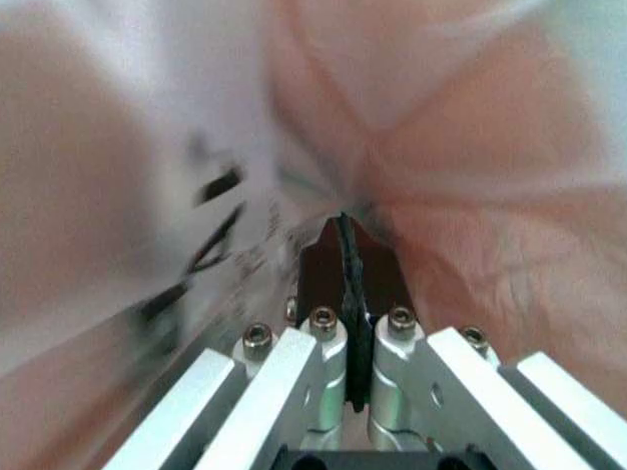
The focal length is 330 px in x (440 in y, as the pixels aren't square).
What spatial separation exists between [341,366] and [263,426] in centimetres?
3.4

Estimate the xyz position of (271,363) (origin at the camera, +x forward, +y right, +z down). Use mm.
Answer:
(72, -9, 21)

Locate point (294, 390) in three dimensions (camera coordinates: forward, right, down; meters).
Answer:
(0.068, -0.004, 0.025)

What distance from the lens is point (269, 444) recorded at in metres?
0.06

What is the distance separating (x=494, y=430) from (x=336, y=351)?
0.126 feet

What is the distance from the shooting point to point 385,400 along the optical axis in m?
0.09

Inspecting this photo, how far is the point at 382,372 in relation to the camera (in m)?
0.09

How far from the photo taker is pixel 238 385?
0.254 ft

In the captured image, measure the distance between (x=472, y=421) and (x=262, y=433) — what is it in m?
0.04

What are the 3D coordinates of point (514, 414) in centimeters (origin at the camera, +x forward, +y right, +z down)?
(6.0, 3.8, 2.5)

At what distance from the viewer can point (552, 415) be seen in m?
0.07

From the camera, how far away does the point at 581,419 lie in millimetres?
62

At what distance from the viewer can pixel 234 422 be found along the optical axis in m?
0.06

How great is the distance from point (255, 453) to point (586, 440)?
6.1 cm

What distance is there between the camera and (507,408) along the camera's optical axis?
61 mm

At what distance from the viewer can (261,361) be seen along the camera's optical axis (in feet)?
0.28

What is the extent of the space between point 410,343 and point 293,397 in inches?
1.45
